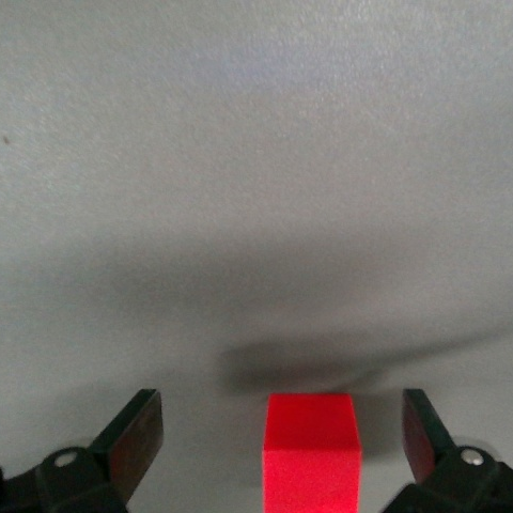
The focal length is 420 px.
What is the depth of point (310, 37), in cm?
14.0
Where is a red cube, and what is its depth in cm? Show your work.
Location: (311, 451)
Endpoints: (263, 453), (360, 453)
Apparent size = 360 - 263 = 97 px
Physical size ≈ 3.3 cm
Distance from the camera = focal length · physical size / apparent size = 420 · 3.3 / 97 = 14.3 cm
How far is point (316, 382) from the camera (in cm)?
17.3
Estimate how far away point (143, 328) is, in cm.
16.5
